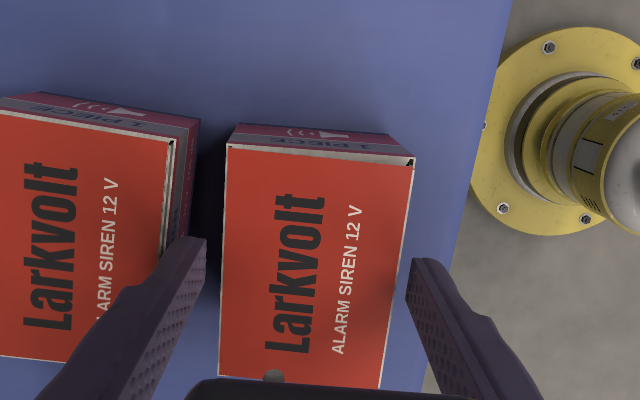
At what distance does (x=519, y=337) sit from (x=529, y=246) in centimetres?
23.8

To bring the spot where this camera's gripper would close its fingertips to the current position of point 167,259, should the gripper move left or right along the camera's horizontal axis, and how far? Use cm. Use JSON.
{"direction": "left", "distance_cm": 4.2}

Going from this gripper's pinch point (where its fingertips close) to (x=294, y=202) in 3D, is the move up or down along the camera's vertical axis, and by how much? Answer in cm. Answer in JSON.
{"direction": "up", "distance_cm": 2.4}

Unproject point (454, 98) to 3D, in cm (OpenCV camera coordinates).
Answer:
(5.6, -4.2, 19.6)

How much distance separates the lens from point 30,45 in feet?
0.59

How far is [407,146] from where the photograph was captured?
0.660 ft

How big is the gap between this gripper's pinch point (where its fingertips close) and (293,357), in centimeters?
3.3

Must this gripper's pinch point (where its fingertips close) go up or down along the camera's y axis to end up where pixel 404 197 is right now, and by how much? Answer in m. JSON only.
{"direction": "up", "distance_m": 0.025}

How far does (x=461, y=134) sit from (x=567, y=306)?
3.587 ft

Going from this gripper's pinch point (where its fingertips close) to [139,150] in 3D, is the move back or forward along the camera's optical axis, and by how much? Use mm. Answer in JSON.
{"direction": "back", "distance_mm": 20}

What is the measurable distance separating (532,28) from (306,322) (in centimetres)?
94.0

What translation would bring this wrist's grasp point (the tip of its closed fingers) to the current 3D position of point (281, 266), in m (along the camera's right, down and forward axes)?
(-0.009, -0.002, -0.007)

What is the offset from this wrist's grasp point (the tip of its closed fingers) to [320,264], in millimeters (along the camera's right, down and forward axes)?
(4, -3, -7)

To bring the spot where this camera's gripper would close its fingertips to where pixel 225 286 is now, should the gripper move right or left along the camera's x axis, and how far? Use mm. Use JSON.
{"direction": "left", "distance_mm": 29}

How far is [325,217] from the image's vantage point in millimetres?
154

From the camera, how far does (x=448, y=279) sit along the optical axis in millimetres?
150

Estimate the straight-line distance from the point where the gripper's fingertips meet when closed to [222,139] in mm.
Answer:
67

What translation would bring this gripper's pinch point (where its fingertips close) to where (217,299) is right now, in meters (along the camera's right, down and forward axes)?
(-0.043, 0.021, 0.050)

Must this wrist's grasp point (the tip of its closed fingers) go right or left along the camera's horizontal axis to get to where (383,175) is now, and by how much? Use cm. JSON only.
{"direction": "right", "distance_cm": 2.4}

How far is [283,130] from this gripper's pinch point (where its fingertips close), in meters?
0.06
